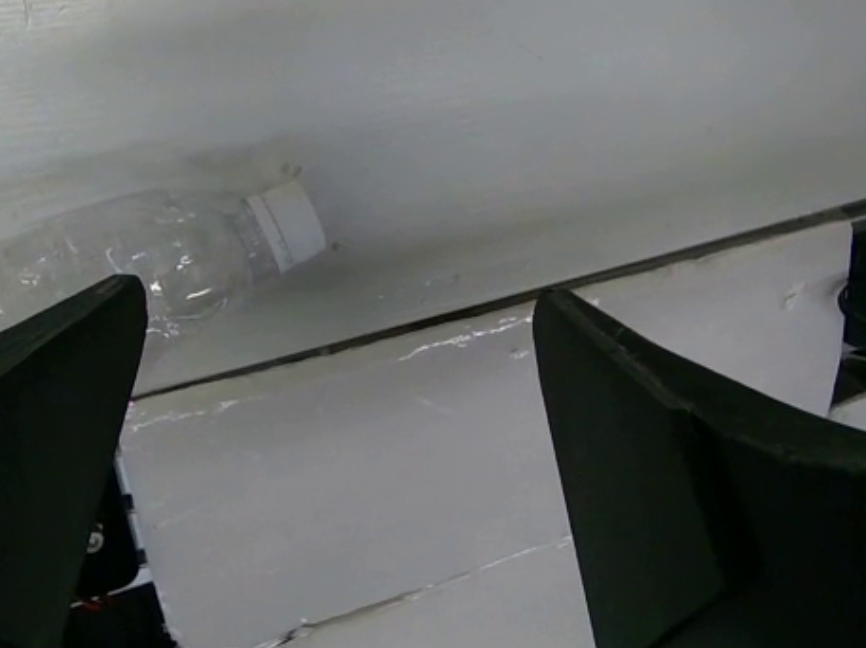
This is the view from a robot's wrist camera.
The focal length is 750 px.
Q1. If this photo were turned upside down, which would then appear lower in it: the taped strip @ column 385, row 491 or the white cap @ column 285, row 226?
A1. the white cap

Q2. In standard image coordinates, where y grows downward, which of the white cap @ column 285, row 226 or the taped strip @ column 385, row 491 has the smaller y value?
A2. the white cap

